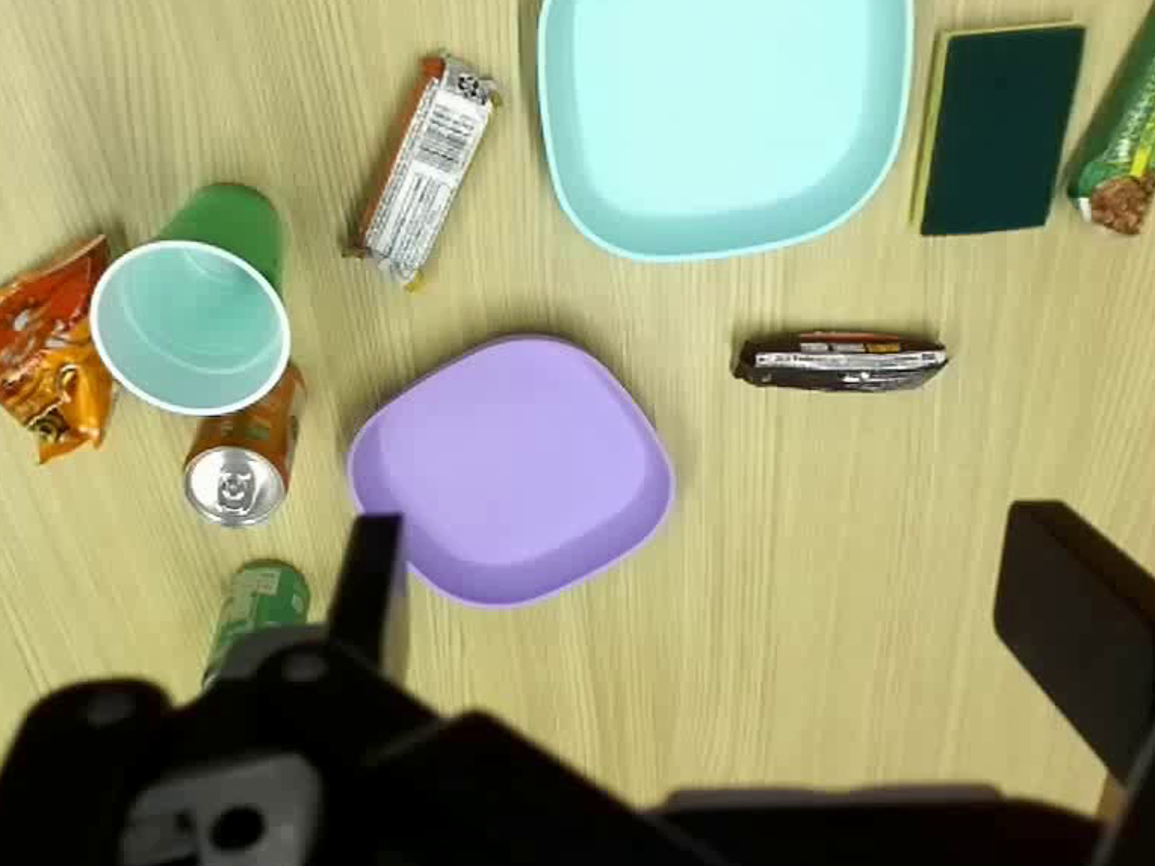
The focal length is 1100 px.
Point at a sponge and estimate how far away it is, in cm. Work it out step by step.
Pixel: (1007, 67)
Edge pixels: (981, 231), (1012, 28)
Apparent size = √((1012 - 981)² + (231 - 28)²) = 205 px
Physical size ≈ 10.8 cm
Depth = focal length · physical size / apparent size = 1100 · 10.8 / 205 = 58.0 cm
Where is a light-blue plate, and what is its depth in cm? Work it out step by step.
Pixel: (724, 6)
Edge pixels: (537, 78), (909, 78)
Apparent size = 909 - 537 = 372 px
Physical size ≈ 19.1 cm
Depth = focal length · physical size / apparent size = 1100 · 19.1 / 372 = 56.5 cm
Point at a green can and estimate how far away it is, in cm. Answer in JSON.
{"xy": [268, 596], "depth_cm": 72.3}
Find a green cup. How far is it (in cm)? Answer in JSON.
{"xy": [188, 309], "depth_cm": 59.8}
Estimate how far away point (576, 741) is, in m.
0.862
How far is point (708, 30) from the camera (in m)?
0.569
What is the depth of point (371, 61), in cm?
57.2
